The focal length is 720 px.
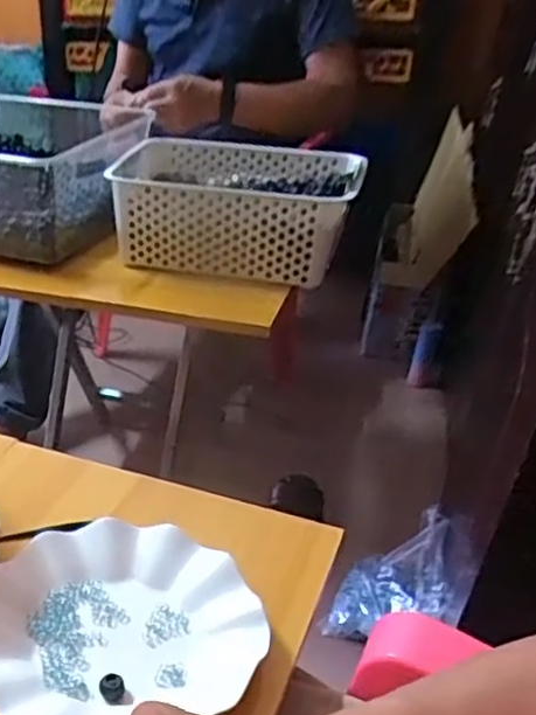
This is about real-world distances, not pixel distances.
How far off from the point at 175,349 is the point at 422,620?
147.6 cm

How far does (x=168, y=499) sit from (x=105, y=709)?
8.81 inches

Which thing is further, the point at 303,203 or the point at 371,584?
the point at 371,584

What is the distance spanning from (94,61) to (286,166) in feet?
3.139

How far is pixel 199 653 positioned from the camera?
1.394 feet

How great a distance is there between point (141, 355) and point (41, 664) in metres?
1.526

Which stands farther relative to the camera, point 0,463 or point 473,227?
point 473,227

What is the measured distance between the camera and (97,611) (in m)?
0.449

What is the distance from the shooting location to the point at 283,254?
3.163ft

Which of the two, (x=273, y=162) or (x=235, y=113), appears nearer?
(x=273, y=162)

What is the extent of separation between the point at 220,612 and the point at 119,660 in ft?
0.239

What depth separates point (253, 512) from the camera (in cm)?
58.0

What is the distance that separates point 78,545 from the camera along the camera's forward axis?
0.490 metres

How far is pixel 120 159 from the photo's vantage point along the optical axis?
108.5 cm

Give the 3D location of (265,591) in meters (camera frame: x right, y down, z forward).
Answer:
(0.000, 0.189, 0.565)

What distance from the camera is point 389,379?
1.869 m

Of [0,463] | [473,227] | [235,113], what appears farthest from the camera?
[473,227]

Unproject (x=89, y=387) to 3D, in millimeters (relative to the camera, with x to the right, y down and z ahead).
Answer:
(-375, 65, 1504)

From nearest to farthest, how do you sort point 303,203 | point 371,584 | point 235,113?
point 303,203, point 371,584, point 235,113

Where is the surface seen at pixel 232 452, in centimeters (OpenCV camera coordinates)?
(-8.2, 22.6, 168.3)

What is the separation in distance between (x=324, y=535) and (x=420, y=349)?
1.362 meters

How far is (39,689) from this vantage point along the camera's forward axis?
385 mm

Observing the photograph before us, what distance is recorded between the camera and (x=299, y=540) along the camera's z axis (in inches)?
22.32
